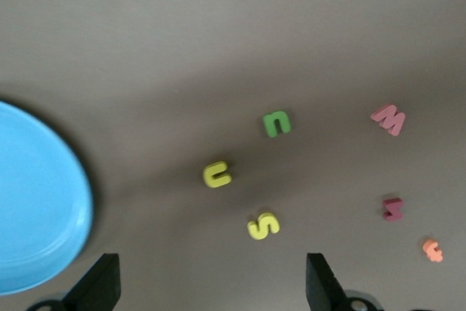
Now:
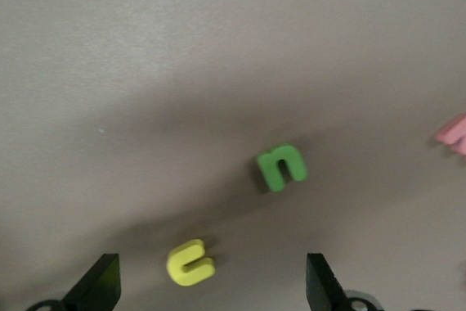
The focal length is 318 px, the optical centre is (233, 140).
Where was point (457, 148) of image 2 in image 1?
[381, 124]
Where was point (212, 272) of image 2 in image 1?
[230, 181]
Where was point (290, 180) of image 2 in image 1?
[281, 132]
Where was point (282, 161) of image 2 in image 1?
[277, 120]
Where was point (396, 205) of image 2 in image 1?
[342, 155]
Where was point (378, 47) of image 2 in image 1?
[340, 59]
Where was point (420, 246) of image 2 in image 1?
[354, 182]
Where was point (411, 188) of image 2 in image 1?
[352, 146]
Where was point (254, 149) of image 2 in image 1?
[261, 111]
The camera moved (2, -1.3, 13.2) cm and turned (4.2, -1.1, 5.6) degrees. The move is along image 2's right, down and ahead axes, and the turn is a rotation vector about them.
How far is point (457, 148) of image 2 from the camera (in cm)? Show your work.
Match in image 1: (381, 124)
Lens distortion: small
With the camera's turn undone = (381, 124) rotated by (-4.2, 1.1, -5.6) degrees = (387, 132)
Parallax in x = 387 - 457 = -70 px
Pixels from centre = 387 - 233 = 154 px
Depth = (focal length * move right - pixels from centre * move ahead) / parallax = (318 * 2 - 154 * 13.2) / (-70) = (636 - 2032.8) / (-70) = -1396.8 / (-70) = 20.0 cm
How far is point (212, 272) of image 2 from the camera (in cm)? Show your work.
Match in image 1: (230, 181)
Lens distortion: small
With the camera's turn undone = (230, 181) rotated by (-4.2, 1.1, -5.6) degrees = (241, 205)
Parallax in y = 205 - 272 = -67 px
Pixels from centre = 205 - 140 = 65 px
Depth = (focal length * move down - pixels from centre * move ahead) / parallax = (318 * (-1.3) - 65 * 13.2) / (-67) = (-413.4 - 858) / (-67) = -1271.4 / (-67) = 19.0 cm
